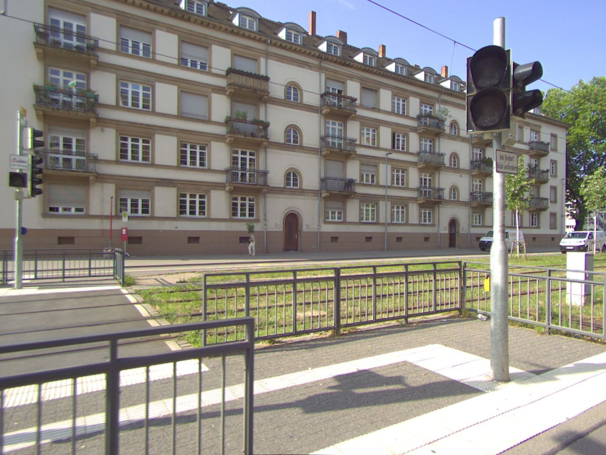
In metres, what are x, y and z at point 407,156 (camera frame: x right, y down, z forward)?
(9.65, -6.32, 34.96)

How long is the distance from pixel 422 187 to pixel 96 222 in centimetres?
2694

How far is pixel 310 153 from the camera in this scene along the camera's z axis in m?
29.2

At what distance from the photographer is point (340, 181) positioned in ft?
102

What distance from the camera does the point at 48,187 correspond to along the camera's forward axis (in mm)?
20287

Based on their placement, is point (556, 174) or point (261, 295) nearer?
point (261, 295)

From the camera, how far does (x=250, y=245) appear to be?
25.0m

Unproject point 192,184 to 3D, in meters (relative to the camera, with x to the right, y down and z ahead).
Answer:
(-7.31, -2.73, 24.35)

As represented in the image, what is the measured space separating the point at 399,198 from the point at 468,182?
10.3 meters

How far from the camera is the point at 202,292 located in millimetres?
8896

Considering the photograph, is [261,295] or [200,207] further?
[200,207]

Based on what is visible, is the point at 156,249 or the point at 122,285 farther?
the point at 156,249

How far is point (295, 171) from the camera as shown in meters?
28.7

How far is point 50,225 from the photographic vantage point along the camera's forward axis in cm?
2019

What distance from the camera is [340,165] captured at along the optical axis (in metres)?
31.0

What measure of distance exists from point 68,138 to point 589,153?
60364mm

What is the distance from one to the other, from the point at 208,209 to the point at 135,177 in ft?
16.2

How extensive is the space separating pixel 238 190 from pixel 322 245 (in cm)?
803

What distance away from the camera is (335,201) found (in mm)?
30768

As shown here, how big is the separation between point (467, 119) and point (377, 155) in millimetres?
30014

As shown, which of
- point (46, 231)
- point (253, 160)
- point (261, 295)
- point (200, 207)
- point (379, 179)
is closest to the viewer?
point (261, 295)

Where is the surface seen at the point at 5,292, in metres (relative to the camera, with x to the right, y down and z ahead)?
(-6.74, 1.42, 8.21)

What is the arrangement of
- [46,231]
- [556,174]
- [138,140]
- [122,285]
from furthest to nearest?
[556,174], [138,140], [46,231], [122,285]
